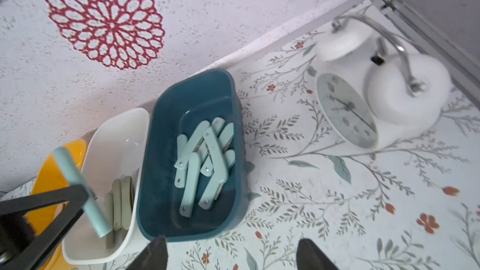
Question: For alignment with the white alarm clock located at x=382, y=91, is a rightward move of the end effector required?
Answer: yep

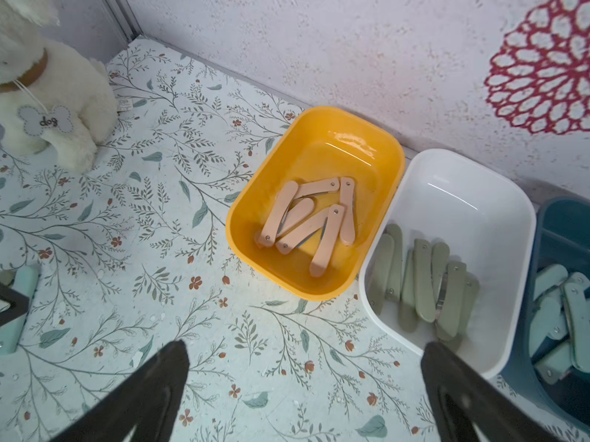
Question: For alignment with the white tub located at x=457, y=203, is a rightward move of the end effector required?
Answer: yep

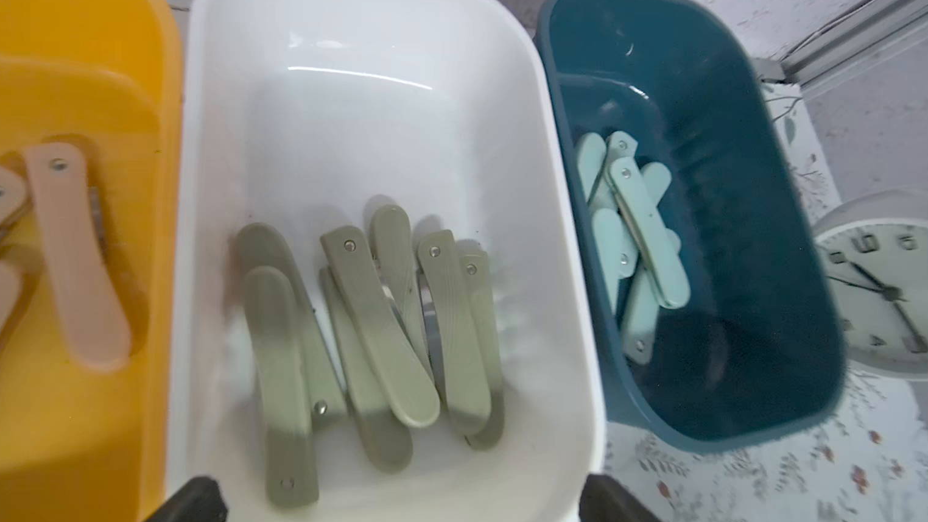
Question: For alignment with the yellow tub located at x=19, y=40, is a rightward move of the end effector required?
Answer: nope

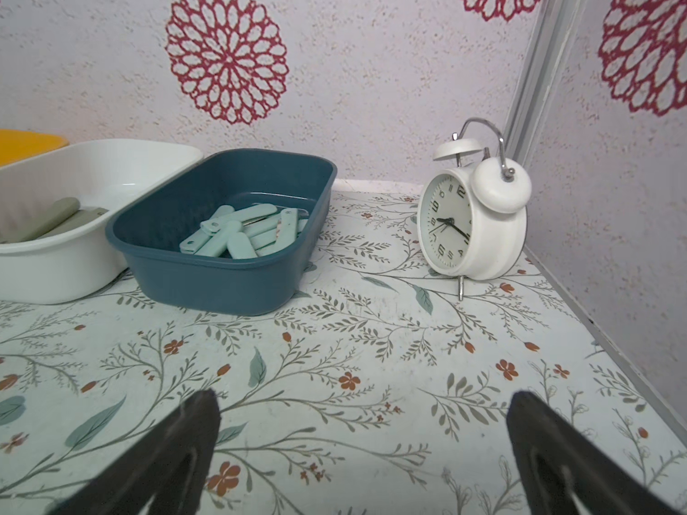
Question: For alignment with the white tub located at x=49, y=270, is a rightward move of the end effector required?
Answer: nope

